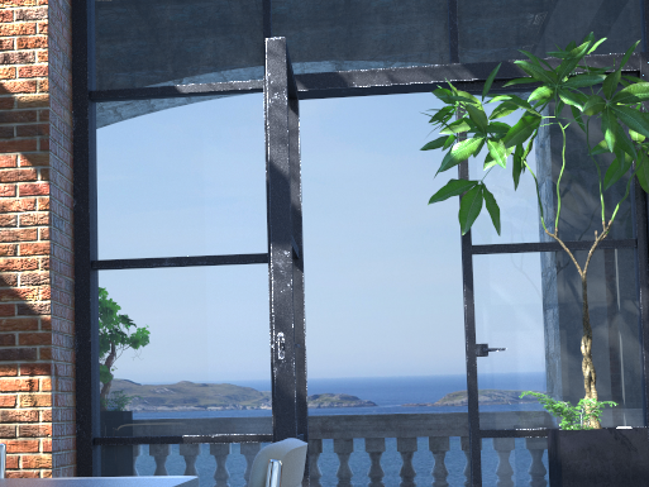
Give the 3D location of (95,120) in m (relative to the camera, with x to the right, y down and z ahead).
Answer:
(-1.10, -0.59, 5.37)

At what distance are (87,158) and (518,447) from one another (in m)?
2.38

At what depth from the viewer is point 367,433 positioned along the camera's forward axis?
8390 mm

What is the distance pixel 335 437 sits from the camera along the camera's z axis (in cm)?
840

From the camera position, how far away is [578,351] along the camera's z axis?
5.12 m

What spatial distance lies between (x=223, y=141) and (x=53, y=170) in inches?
33.2

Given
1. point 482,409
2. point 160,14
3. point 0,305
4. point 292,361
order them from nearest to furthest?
point 292,361, point 0,305, point 482,409, point 160,14

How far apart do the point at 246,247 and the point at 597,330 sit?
1.63 meters

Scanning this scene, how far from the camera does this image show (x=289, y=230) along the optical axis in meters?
4.40

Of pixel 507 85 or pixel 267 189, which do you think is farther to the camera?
pixel 267 189

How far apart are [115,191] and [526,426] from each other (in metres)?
2.19

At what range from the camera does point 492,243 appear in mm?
5203

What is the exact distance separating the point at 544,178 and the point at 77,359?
2.30 meters

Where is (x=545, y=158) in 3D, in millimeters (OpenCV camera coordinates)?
(997, -380, 5252)

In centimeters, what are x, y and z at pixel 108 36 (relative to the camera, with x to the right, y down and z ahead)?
(-105, -100, 543)

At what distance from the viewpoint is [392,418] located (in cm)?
837

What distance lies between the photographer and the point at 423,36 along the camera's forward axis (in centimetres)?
536

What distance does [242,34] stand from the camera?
540cm

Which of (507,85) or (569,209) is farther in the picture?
(569,209)

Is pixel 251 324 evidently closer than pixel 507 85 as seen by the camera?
No

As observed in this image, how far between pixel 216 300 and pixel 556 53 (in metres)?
1.84

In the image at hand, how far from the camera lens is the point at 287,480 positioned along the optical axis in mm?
1853

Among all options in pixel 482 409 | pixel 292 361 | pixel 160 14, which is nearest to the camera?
pixel 292 361
